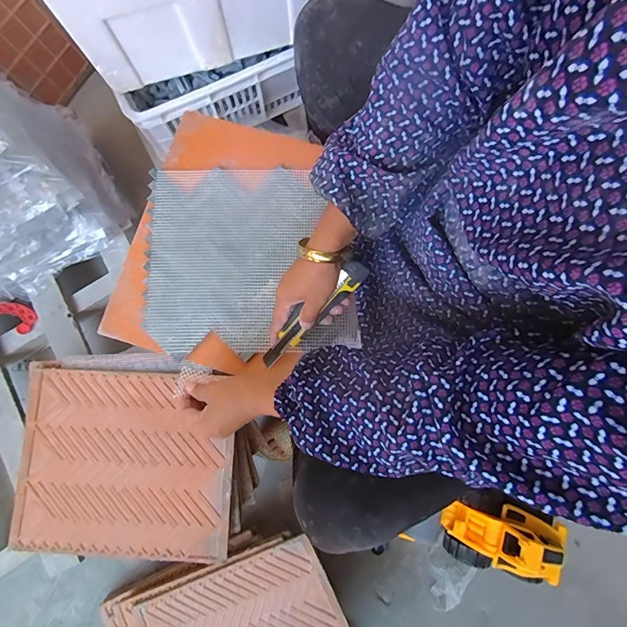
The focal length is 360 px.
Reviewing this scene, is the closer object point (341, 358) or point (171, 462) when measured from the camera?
point (341, 358)

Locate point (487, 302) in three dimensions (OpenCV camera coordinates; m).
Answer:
(0.160, -0.010, 0.328)

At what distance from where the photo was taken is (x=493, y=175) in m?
0.258

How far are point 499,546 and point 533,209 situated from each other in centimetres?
52.7

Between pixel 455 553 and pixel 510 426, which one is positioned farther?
pixel 455 553

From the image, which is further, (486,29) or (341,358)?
(341,358)

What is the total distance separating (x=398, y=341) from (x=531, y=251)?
181mm

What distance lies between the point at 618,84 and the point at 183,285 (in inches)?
18.16

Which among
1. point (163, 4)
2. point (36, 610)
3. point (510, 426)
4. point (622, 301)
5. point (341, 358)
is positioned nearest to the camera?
point (622, 301)

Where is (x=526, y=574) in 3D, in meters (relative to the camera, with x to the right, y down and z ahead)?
(0.301, 0.370, 0.505)

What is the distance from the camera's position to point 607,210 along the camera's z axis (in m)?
0.181

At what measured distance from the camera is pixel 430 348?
289 mm

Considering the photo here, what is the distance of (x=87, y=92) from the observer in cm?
82.4

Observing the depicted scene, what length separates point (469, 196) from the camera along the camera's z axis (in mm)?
279

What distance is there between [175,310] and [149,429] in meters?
0.230

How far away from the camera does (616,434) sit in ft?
0.551

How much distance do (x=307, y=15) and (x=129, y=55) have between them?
0.293 meters

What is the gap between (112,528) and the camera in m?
0.544

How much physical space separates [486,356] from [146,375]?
0.526 meters

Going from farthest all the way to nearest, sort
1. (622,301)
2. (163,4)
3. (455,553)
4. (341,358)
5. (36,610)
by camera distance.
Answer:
(36,610) → (455,553) → (163,4) → (341,358) → (622,301)

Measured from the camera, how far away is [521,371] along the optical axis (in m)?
0.224

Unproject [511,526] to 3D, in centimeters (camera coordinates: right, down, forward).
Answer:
(29.2, 31.3, 52.5)

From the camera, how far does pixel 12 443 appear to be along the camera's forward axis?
65.4 centimetres
